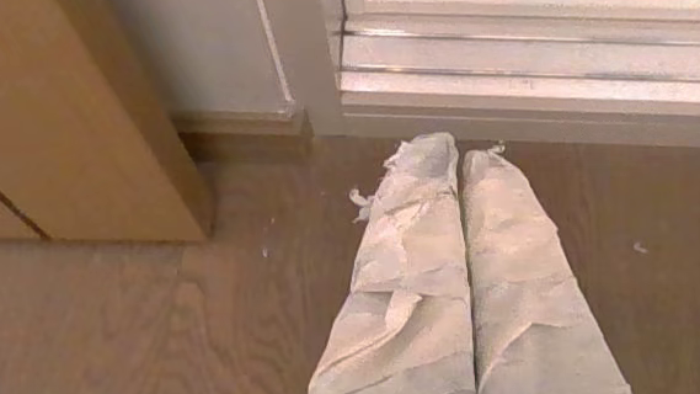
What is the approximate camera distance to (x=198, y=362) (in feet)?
2.327

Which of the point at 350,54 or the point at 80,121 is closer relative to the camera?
the point at 80,121

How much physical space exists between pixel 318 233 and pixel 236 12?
0.231 m

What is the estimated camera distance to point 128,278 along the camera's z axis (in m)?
0.749

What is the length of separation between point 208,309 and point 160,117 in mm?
208

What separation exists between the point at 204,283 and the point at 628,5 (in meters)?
0.472

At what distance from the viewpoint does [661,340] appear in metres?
0.686

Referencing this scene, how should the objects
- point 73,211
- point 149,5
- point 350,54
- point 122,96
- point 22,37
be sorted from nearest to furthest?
1. point 22,37
2. point 122,96
3. point 149,5
4. point 73,211
5. point 350,54

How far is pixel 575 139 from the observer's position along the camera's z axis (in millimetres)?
769

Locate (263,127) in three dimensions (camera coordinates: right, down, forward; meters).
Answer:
(-0.080, -0.064, 0.748)

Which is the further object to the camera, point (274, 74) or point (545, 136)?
point (545, 136)

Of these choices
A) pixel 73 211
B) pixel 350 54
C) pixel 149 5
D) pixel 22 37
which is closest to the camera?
pixel 22 37

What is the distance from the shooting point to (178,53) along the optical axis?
2.153ft

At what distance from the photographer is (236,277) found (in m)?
0.741

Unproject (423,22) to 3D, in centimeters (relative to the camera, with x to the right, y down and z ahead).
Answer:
(7.1, -16.6, 76.3)

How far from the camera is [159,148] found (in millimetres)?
600

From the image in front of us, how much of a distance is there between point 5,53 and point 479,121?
1.420 ft

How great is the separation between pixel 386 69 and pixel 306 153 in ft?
0.378

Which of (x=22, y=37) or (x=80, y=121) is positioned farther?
(x=80, y=121)

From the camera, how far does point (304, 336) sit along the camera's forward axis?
0.711 metres

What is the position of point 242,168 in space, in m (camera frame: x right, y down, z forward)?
(-0.105, -0.028, 0.790)

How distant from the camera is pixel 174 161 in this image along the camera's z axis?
63.4 centimetres

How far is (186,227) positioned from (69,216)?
0.099 metres
